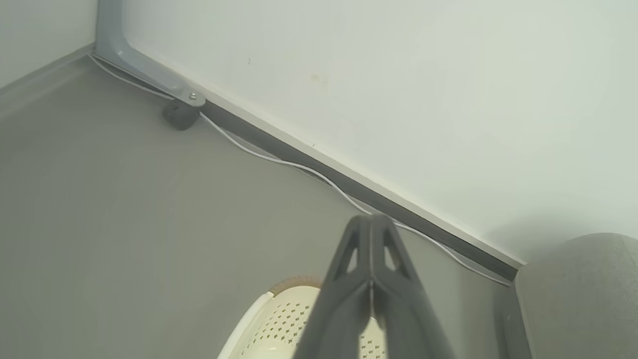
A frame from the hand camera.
How far do you reckon point (563, 220) is from point (220, 249) (inches)?
29.2 inches
At what distance from the camera does point (563, 220) appear (inches)?
29.3 inches
Which lies at the greater depth: point (258, 67) or point (220, 249)?
point (258, 67)
